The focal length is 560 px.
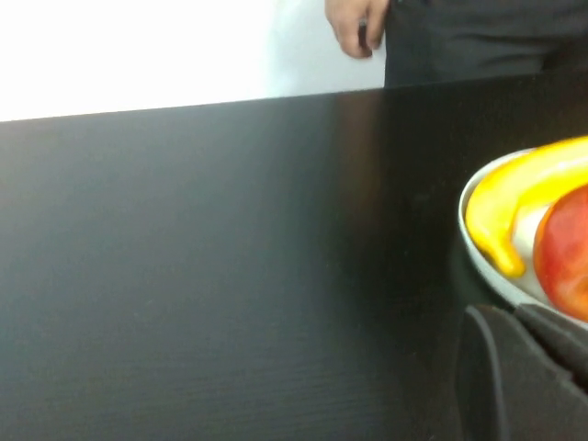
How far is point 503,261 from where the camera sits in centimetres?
34.1

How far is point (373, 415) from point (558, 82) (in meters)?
0.42

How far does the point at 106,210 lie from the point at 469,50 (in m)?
0.42

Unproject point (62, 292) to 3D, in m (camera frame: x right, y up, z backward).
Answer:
(-0.152, -0.040, -0.374)

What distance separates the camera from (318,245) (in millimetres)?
396

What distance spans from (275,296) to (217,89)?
43.5cm

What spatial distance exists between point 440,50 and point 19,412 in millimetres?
538

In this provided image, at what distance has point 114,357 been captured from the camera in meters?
0.33

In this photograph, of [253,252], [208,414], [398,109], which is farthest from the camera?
[398,109]

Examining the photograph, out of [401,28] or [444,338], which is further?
[401,28]

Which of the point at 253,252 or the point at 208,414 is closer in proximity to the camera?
the point at 208,414

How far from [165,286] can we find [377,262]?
5.64 inches

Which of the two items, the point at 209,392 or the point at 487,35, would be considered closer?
the point at 209,392

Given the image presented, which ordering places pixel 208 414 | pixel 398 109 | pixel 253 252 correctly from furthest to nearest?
pixel 398 109
pixel 253 252
pixel 208 414

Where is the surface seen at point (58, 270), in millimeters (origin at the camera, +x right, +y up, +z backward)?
(-162, -26, -390)

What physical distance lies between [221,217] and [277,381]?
0.16 m

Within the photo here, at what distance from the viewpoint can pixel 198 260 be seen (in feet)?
1.28

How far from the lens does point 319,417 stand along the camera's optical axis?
0.962 ft

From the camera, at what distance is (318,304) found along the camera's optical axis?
353 millimetres

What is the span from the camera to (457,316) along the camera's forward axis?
33.9 cm

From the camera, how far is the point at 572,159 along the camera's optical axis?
0.39m

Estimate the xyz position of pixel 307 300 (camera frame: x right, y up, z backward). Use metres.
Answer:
(0.011, -0.044, -0.357)

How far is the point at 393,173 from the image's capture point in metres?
0.46
